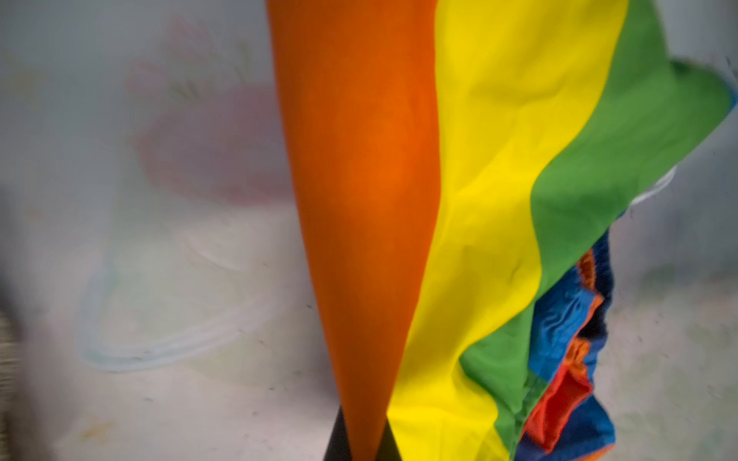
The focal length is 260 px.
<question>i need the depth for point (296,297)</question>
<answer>188 millimetres.</answer>
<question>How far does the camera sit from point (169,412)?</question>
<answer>186 millimetres.</answer>
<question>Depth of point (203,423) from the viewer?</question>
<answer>190 millimetres.</answer>
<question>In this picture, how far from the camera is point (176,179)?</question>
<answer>171 millimetres.</answer>
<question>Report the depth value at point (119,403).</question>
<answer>181 millimetres.</answer>
